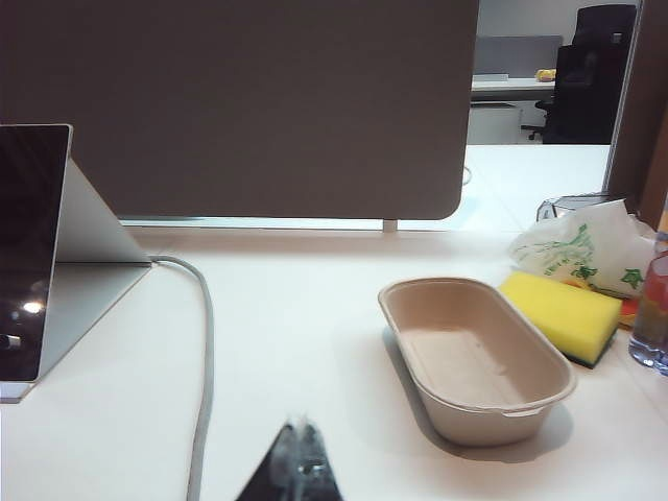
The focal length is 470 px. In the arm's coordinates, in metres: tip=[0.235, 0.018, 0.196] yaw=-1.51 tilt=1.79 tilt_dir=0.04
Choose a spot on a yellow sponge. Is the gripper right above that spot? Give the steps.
Yellow sponge: at (576, 317)
Where the gripper would land: below the picture
Gap right in the picture ≈ 0.194 m
Gap up in the picture ≈ 0.290 m
Picture right, in the arm's axes = (cos(yaw), sin(yaw)) = (cos(-1.51), sin(-1.51)) = (0.061, -0.998)
Picture up, in the arm's axes = (-sin(yaw), cos(yaw)) = (0.998, 0.061)
Move = gap right * picture right + gap up * picture up = 0.194 * (0.061, -0.998) + 0.290 * (0.998, 0.061) = (0.301, -0.176) m
New position = tip + move = (0.235, 0.018) + (0.301, -0.176) = (0.536, -0.158) m
Length of the move = sqrt(0.301^2 + (-0.176)^2) = 0.349 m
Lined up (within 0.02 m)? 0.349 >= 0.02, so no
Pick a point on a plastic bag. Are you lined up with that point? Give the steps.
Plastic bag: at (597, 245)
Where the gripper would land: below the picture
Gap right in the picture ≈ 0.244 m
Gap up in the picture ≈ 0.364 m
Picture right, in the arm's axes = (cos(yaw), sin(yaw)) = (cos(-1.51), sin(-1.51)) = (0.061, -0.998)
Picture up, in the arm's axes = (-sin(yaw), cos(yaw)) = (0.998, 0.061)
Move = gap right * picture right + gap up * picture up = 0.244 * (0.061, -0.998) + 0.364 * (0.998, 0.061) = (0.378, -0.221) m
New position = tip + move = (0.235, 0.018) + (0.378, -0.221) = (0.613, -0.203) m
Length of the move = sqrt(0.378^2 + (-0.221)^2) = 0.438 m
Lined up (within 0.02 m)? 0.438 >= 0.02, so no
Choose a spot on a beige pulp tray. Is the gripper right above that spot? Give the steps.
Beige pulp tray: at (491, 376)
Where the gripper would land: below the picture
Gap right in the picture ≈ 0.114 m
Gap up in the picture ≈ 0.255 m
Picture right, in the arm's axes = (cos(yaw), sin(yaw)) = (cos(-1.51), sin(-1.51)) = (0.061, -0.998)
Picture up, in the arm's axes = (-sin(yaw), cos(yaw)) = (0.998, 0.061)
Move = gap right * picture right + gap up * picture up = 0.114 * (0.061, -0.998) + 0.255 * (0.998, 0.061) = (0.261, -0.098) m
New position = tip + move = (0.235, 0.018) + (0.261, -0.098) = (0.496, -0.080) m
Length of the move = sqrt(0.261^2 + (-0.098)^2) = 0.279 m
Lined up (within 0.02 m)? 0.279 >= 0.02, so no
